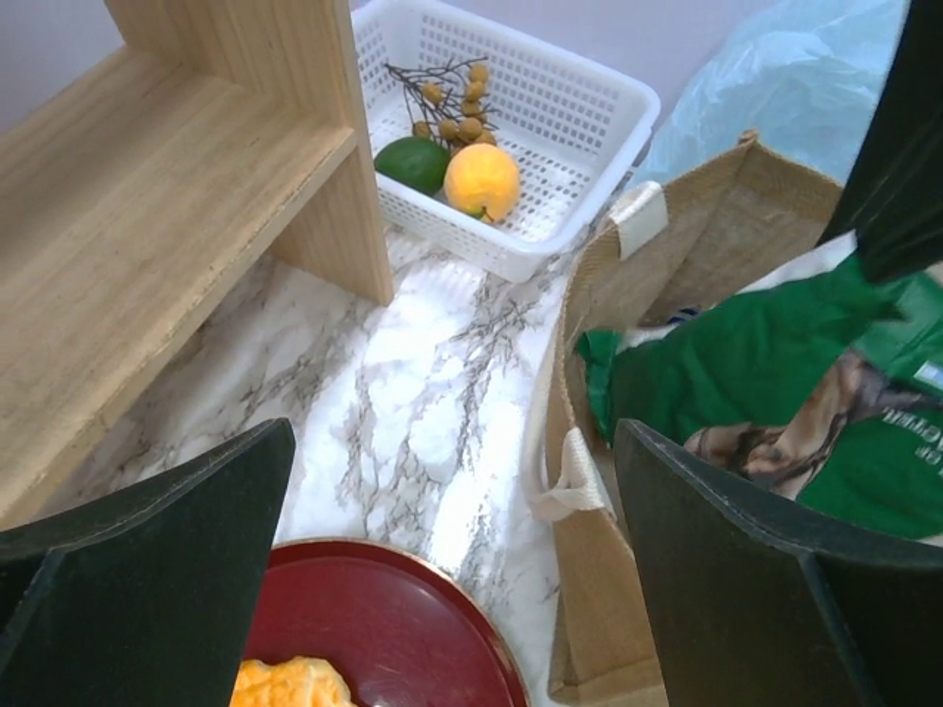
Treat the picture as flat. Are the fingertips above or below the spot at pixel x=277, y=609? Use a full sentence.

The fingertips appear above the spot at pixel x=277, y=609 in the picture.

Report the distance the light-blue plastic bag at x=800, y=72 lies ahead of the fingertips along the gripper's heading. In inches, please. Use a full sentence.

The fingertips would draw level with the light-blue plastic bag at x=800, y=72 after a forward move of 14.1 inches.

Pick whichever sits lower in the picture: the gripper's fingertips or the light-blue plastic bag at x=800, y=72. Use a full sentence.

The gripper's fingertips are lower in the picture.

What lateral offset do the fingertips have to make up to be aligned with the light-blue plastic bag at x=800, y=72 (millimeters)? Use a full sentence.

To be in line with the light-blue plastic bag at x=800, y=72, the fingertips should slide 250 millimeters right.

